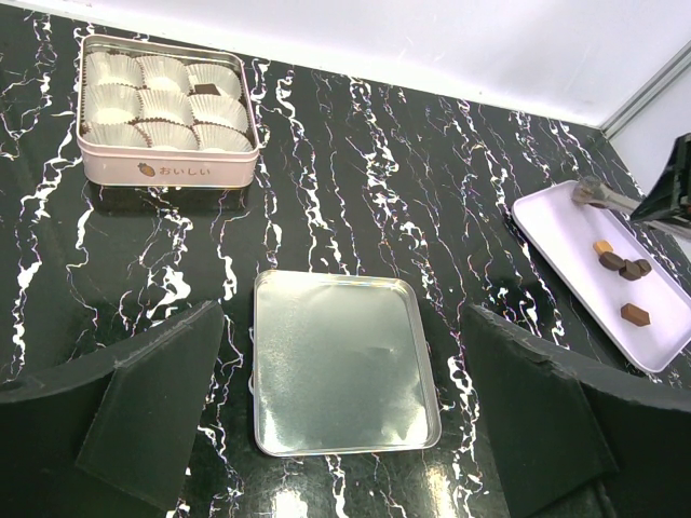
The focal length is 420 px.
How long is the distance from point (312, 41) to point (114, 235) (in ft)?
1.491

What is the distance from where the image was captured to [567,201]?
72.2cm

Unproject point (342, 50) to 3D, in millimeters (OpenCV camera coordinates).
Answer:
(-7, -355, 698)

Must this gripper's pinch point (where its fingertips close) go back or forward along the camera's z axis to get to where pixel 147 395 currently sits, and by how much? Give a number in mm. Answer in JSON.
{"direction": "back", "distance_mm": 55}

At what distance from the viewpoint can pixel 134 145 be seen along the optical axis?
1.467ft

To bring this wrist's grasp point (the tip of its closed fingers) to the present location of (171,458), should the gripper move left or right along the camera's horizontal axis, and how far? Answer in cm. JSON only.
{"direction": "left", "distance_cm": 4.4}

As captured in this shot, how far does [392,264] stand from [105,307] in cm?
31.3

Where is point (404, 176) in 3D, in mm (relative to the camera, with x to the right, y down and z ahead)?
(84, -127, 619)

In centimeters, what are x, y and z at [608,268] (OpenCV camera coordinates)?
(41.1, 0.8, 65.6)

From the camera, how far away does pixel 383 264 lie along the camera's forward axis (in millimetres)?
517

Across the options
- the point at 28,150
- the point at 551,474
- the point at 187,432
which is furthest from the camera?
the point at 28,150

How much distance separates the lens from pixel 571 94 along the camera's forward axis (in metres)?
0.865

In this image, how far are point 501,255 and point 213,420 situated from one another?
1.428 ft

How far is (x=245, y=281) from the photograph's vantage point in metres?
0.444

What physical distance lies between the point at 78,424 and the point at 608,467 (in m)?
0.088

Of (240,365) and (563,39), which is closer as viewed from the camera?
(240,365)

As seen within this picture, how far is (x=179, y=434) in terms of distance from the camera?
0.371 ft

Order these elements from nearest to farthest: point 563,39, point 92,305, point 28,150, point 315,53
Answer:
point 92,305
point 28,150
point 315,53
point 563,39

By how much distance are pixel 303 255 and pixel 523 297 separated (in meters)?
0.304

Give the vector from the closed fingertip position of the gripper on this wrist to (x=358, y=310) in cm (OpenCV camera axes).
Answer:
(1.5, 3.3, 31.9)

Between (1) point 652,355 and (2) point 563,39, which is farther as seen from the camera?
(2) point 563,39

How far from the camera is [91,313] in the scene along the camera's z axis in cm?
37.6

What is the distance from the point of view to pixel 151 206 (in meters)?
0.454

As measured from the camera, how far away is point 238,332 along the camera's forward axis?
16.20 inches

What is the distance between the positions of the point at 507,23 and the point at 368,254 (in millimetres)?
504

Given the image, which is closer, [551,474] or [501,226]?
[551,474]

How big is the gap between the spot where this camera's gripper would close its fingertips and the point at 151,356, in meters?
0.068
